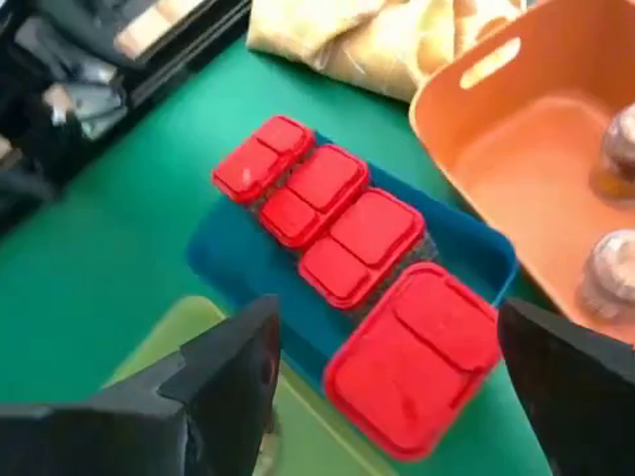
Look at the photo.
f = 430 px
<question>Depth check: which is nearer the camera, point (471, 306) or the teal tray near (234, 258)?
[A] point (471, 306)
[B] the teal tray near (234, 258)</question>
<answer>A</answer>
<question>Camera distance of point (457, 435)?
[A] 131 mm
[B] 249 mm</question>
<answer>B</answer>
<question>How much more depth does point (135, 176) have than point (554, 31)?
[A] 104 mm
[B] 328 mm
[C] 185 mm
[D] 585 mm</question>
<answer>C</answer>
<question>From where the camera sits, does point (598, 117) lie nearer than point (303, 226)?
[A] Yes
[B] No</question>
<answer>B</answer>
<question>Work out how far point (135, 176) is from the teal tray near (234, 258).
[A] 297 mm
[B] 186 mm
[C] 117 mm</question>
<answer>B</answer>
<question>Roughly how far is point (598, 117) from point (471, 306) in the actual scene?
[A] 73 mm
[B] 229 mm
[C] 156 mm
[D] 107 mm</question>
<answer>B</answer>
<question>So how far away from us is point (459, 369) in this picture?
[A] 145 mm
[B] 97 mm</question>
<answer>A</answer>
